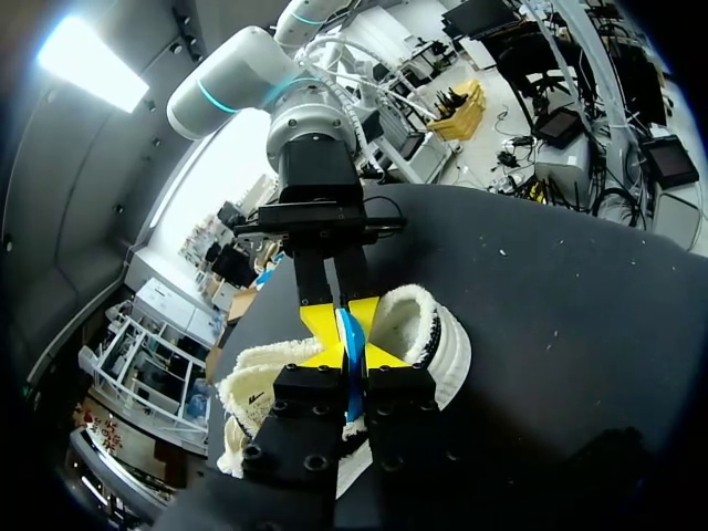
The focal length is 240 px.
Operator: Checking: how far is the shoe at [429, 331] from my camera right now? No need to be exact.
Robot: 11 cm
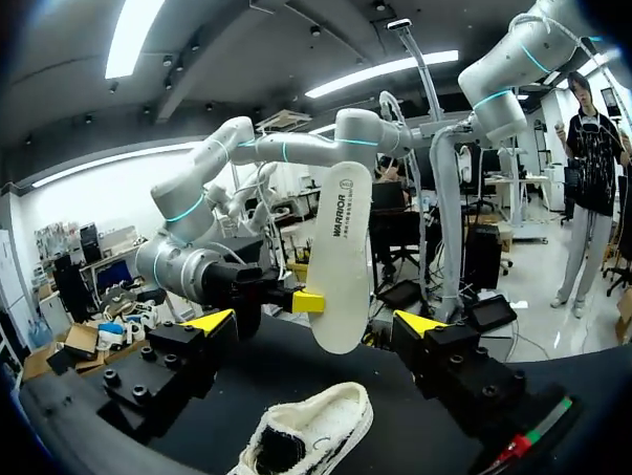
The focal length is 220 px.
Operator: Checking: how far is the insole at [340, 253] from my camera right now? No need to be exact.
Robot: 27 cm
